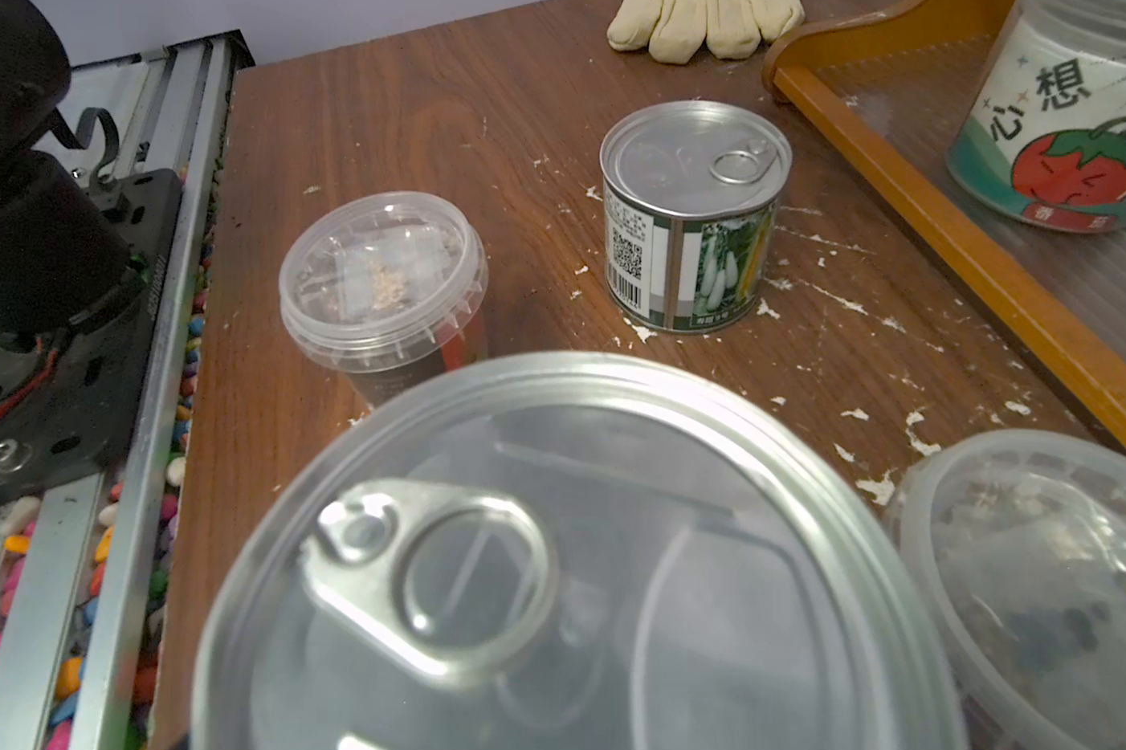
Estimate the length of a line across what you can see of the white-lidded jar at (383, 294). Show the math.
True span ≈ 6.6 cm
Edge pixels: (292, 335), (484, 249)
Span in pixels = √((484 - 292)² + (335 - 249)²) = 210 px
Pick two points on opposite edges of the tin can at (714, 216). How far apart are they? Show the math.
True span ≈ 6.3 cm
Edge pixels: (606, 216), (773, 216)
Span in pixels = 773 - 606 = 167 px
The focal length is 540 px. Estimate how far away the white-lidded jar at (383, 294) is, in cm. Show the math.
Distance from the camera = focal length × true span / span in pixels = 540 × 6.6 / 210 = 17.0 cm
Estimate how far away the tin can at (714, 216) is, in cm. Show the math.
Distance from the camera = focal length × true span / span in pixels = 540 × 6.3 / 167 = 20.4 cm
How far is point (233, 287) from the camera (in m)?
0.284
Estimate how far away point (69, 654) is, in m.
0.184
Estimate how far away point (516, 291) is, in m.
0.262
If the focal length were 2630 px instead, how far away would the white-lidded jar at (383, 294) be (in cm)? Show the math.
Distance from the camera = focal length × true span / span in pixels = 2630 × 6.6 / 210 = 82.7 cm
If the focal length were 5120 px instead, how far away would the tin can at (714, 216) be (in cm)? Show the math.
Distance from the camera = focal length × true span / span in pixels = 5120 × 6.3 / 167 = 193.1 cm
